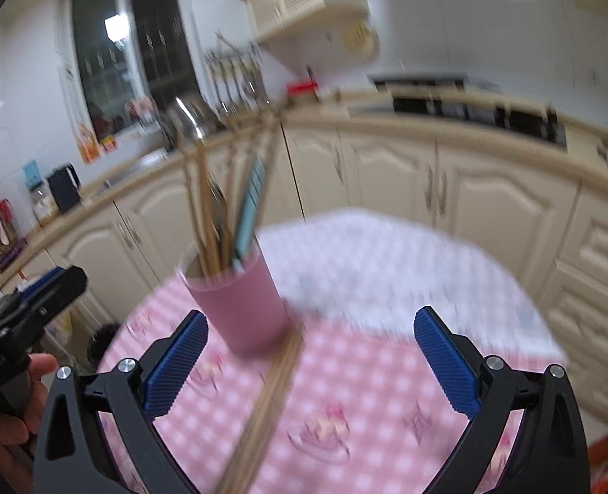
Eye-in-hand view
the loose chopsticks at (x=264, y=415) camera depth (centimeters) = 19.8
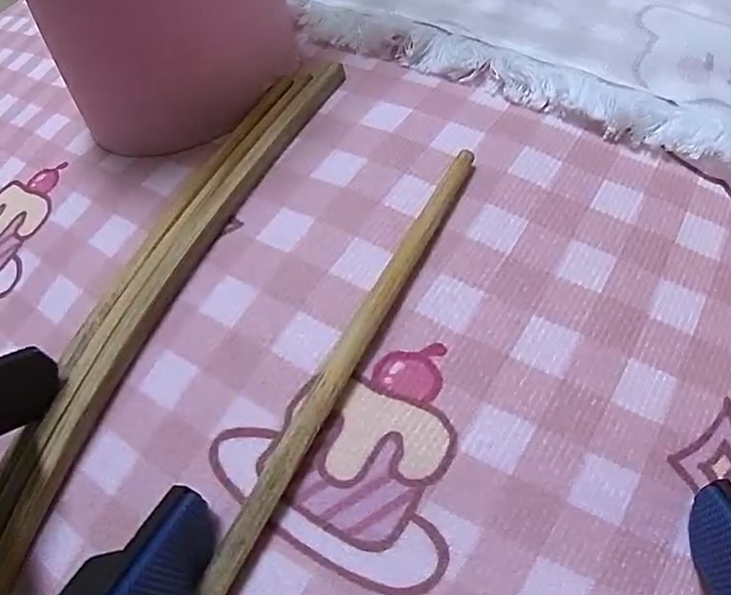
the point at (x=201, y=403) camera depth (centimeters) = 13.2
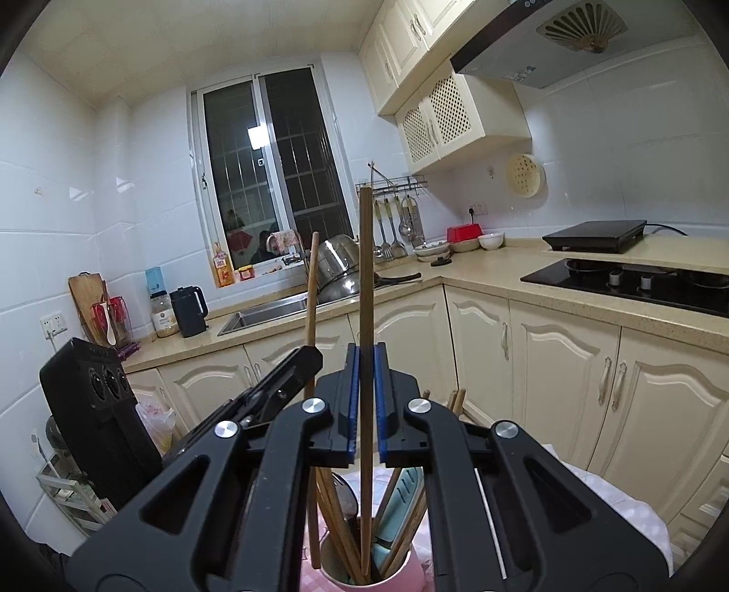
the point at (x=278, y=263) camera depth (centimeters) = 159.5
